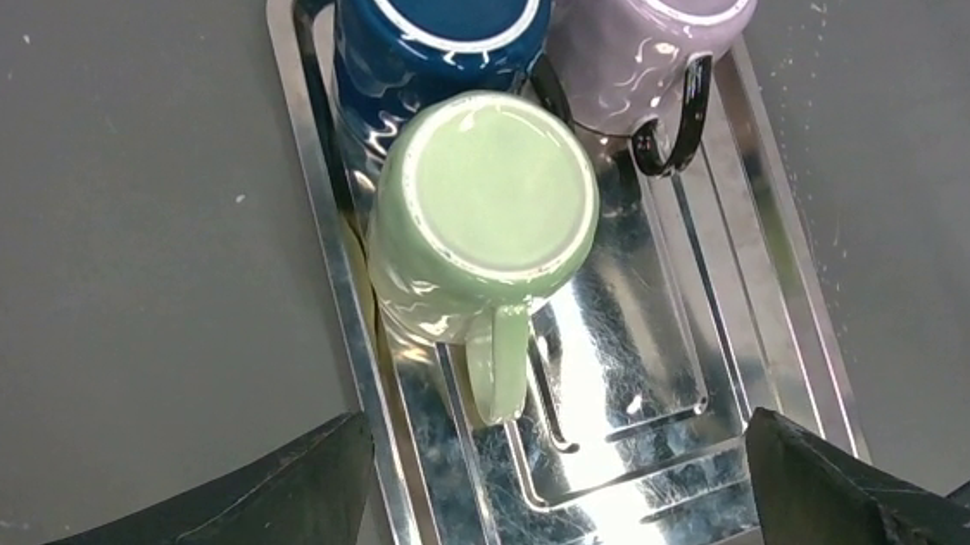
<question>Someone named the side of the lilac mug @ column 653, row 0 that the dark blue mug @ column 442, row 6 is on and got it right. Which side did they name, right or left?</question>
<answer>left</answer>
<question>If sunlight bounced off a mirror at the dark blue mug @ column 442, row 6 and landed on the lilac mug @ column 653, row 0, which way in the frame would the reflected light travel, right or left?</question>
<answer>right</answer>
